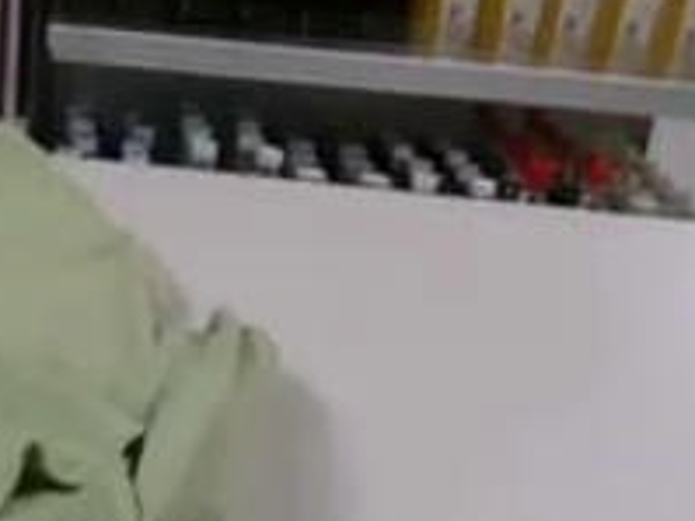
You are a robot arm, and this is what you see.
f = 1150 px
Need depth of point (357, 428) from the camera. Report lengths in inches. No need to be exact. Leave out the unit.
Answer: 14
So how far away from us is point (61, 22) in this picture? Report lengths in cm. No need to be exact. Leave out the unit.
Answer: 129
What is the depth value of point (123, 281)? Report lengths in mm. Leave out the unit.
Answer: 408
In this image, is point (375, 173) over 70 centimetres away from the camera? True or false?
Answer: True
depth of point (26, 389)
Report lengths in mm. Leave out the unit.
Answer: 316
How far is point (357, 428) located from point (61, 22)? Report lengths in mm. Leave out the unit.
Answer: 1039
